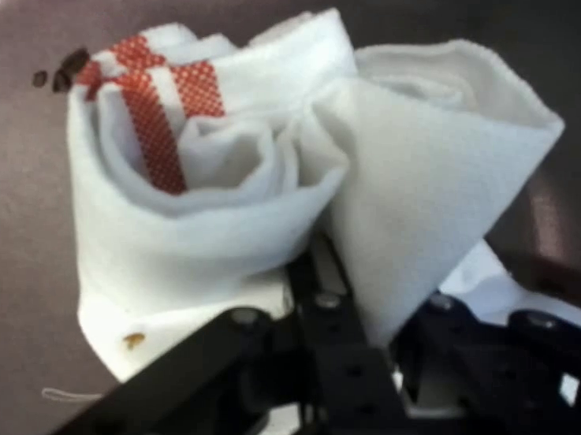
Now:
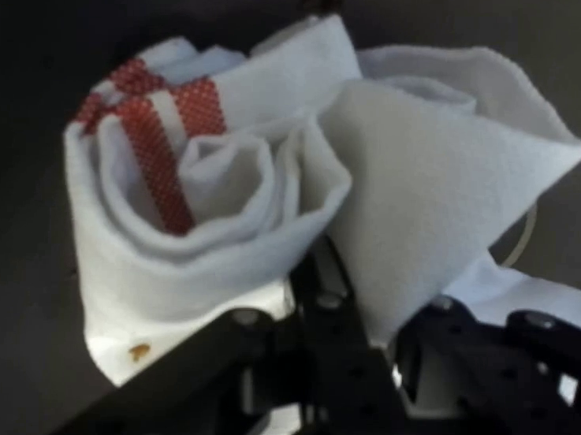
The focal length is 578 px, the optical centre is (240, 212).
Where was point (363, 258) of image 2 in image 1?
moved
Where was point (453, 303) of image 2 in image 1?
on the gripper
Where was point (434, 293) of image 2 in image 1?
moved
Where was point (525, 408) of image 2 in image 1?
on the gripper
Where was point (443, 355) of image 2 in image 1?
on the gripper
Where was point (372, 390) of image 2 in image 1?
on the gripper
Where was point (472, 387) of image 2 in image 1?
on the gripper
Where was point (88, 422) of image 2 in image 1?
on the gripper
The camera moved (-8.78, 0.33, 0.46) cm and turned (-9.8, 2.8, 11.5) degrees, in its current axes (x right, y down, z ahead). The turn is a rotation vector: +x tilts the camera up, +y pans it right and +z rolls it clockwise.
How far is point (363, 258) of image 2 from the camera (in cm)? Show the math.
Same point in image 1: it moved, so can't triangulate
Depth by eye ≈ 13.5 cm
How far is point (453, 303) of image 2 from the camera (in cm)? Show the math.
Same point in image 1: it moves with the camera, so can't triangulate
Depth by eye ≈ 13.0 cm
